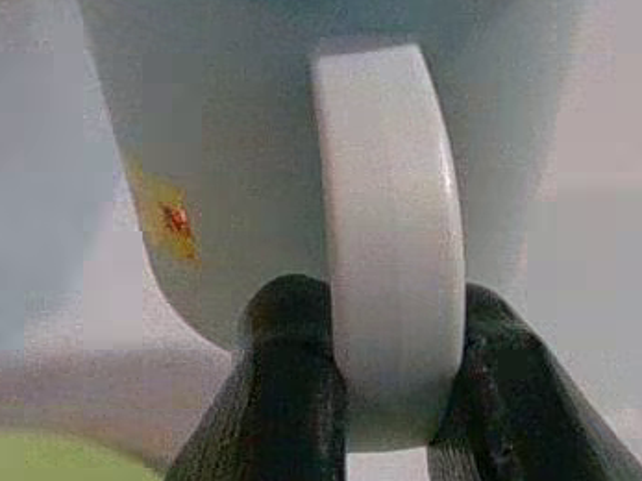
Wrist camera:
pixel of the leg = No leg in this image
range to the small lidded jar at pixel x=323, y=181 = No small lidded jar in view
